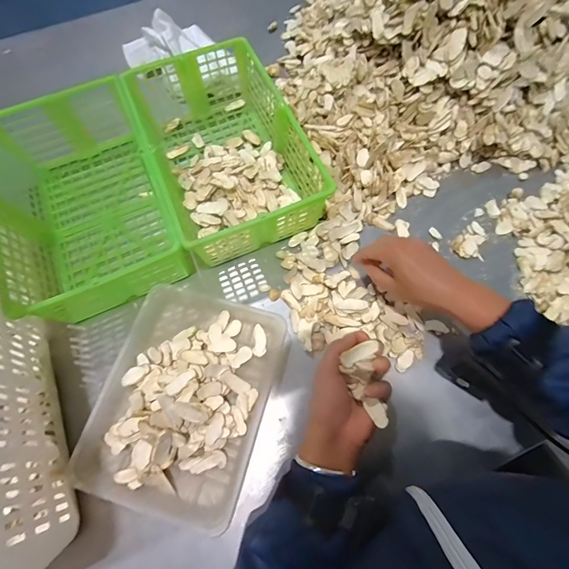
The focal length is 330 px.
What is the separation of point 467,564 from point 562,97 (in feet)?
2.20

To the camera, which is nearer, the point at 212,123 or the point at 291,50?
the point at 212,123

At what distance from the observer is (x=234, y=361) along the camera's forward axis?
0.44 meters

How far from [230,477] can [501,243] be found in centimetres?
51.3

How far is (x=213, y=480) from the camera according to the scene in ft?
1.33

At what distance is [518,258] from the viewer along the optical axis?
499mm

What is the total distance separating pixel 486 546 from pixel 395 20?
25.53 inches

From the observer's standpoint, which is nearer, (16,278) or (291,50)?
(16,278)

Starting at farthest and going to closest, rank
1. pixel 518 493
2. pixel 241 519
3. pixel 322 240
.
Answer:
pixel 322 240 → pixel 241 519 → pixel 518 493

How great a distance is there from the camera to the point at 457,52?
510 millimetres

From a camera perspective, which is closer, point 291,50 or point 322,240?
point 322,240

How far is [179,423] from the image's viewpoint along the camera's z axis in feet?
1.26

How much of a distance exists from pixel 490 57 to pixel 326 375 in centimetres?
54.8

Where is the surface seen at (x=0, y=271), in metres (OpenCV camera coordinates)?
(-0.346, -0.015, 0.400)

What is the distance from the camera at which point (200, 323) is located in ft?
1.56

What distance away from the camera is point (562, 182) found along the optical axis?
540 mm

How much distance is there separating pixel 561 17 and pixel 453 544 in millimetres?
710

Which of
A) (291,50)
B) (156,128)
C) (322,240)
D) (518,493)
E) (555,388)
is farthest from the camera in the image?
(291,50)

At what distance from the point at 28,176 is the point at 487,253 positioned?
744mm

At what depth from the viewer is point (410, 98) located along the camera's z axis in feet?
1.79

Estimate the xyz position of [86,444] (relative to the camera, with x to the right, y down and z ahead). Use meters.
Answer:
(-0.242, 0.195, 0.400)

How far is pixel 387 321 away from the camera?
1.511 ft

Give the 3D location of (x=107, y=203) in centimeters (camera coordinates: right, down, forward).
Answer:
(-29.5, -13.5, 55.0)
